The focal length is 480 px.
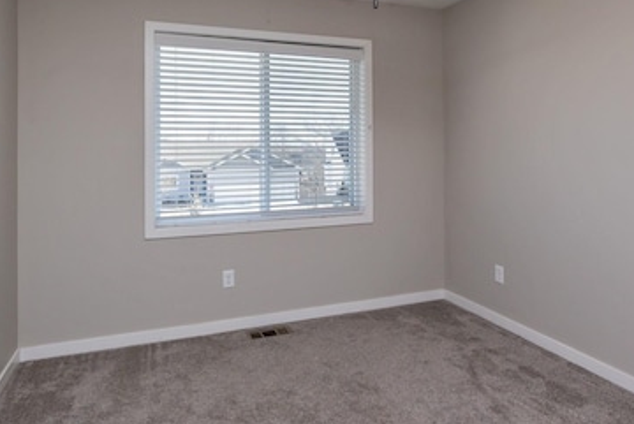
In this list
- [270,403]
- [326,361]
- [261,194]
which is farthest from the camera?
[261,194]

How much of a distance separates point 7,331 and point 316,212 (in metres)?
2.11

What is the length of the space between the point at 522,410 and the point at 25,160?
3173 millimetres

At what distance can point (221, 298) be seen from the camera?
3.48 m

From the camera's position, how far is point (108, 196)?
3.18m

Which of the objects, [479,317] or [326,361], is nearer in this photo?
[326,361]

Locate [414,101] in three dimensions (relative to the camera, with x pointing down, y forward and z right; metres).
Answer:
(-0.93, 3.91, 0.82)

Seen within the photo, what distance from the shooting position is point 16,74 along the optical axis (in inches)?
115

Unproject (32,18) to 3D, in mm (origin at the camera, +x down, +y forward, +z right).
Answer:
(-1208, 2941, -1760)

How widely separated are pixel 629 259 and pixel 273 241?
2.27m

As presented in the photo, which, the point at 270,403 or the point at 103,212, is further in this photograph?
the point at 103,212

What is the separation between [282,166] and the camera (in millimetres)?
3620

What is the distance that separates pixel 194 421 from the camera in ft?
7.75

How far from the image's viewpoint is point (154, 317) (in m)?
3.33

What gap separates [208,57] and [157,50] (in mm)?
341

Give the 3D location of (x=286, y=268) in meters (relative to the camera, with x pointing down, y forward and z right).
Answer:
(0.42, 3.64, -0.23)

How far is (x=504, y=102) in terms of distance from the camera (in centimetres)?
334

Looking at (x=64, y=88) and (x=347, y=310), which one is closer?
(x=64, y=88)

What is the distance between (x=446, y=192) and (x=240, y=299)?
75.3 inches

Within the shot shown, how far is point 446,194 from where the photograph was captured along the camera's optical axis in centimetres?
403

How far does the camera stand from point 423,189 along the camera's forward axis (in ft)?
13.1

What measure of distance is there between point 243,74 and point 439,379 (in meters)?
2.41

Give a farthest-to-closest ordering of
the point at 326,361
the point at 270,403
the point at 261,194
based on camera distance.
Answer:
the point at 261,194 → the point at 326,361 → the point at 270,403
